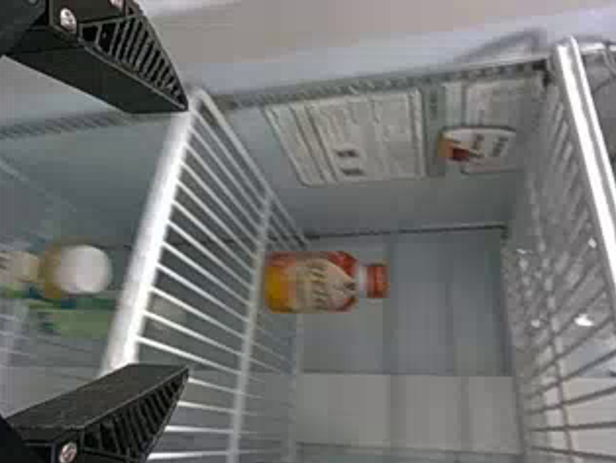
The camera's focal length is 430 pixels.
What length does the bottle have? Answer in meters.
0.129 m
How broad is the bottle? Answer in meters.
0.061 m
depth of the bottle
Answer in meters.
0.437 m
